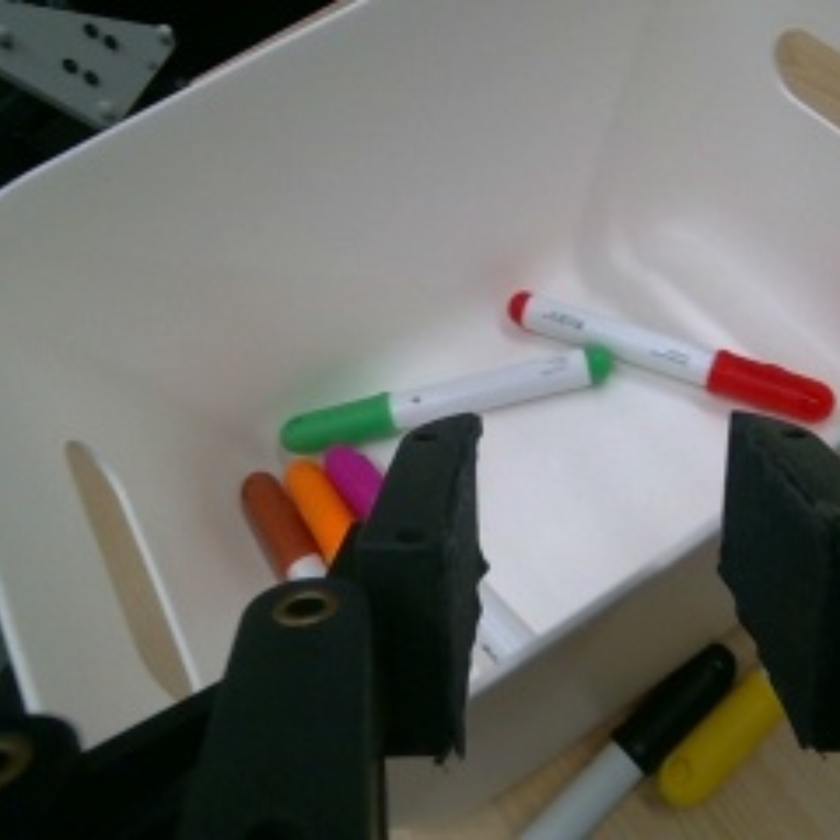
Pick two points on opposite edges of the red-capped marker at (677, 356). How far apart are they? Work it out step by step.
True size ≈ 12.9 cm
Opposite edges: (513, 301), (832, 408)
Size in pixels = √((832 − 513)² + (408 − 301)²) = 336 px
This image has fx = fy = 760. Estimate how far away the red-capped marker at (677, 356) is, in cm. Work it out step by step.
Distance = focal length × true size ÷ size in pixels = 760 × 12.9 ÷ 336 = 29.2 cm
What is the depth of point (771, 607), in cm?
8.4
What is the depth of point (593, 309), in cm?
32.4
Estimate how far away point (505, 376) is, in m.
0.30
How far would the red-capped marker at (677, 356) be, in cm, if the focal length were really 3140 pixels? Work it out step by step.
Distance = focal length × true size ÷ size in pixels = 3140 × 12.9 ÷ 336 = 120.6 cm
